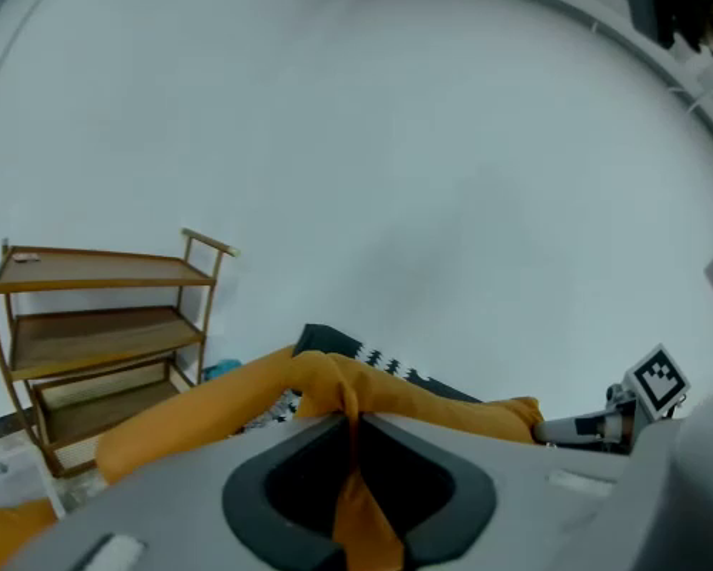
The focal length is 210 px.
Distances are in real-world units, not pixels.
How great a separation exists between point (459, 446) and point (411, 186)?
0.74 meters

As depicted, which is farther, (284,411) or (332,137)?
(332,137)

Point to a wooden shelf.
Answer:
(104, 334)

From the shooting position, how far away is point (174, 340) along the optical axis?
60.5 cm

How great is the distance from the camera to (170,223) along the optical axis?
704 mm

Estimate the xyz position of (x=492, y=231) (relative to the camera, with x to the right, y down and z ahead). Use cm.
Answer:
(42.2, -17.6, 60.6)

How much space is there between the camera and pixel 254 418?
18.85 inches

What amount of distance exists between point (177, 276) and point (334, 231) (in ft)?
1.76

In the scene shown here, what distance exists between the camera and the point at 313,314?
76.7 cm

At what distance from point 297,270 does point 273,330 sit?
0.26 metres

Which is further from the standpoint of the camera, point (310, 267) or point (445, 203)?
point (310, 267)

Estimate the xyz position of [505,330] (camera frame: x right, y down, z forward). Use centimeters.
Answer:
(47.2, 13.2, 58.9)

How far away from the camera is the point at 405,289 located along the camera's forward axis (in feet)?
2.23

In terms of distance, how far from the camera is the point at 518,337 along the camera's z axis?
0.58m

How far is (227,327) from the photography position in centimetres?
88.7

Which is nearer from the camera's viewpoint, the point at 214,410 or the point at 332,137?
the point at 214,410

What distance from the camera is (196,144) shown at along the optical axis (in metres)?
0.66

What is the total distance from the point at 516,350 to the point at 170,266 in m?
1.21
